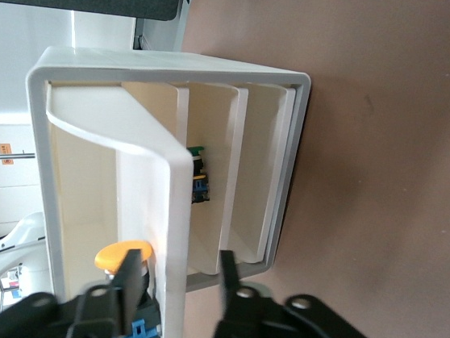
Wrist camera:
Starting from the current fingertip position, how should the arm move in the gripper frame to reach the yellow-orange cap?
=> Roughly 1.6 in left, 0.2 in up and 0.6 in forward.
